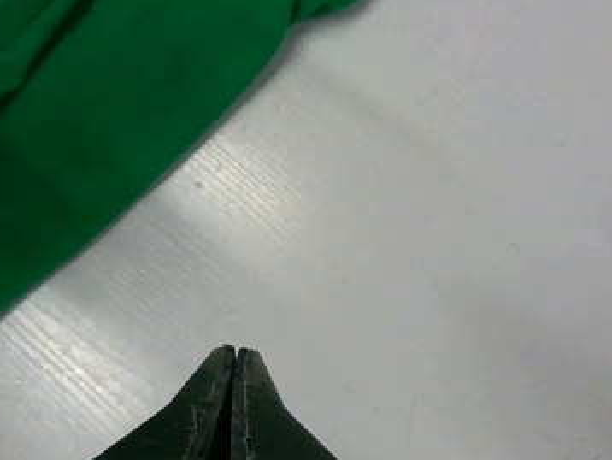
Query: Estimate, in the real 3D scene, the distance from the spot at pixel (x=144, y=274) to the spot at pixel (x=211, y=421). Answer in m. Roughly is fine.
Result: Looks like 0.27 m.
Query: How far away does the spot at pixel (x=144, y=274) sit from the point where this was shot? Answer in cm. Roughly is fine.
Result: It's 35 cm away.
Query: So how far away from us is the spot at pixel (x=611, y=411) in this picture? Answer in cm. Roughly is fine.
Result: I'd estimate 34 cm.
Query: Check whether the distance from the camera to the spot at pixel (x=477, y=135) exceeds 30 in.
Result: No.
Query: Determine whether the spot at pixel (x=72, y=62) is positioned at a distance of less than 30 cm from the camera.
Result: No.
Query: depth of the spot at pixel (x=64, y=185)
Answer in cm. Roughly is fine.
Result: I'd say 35 cm.
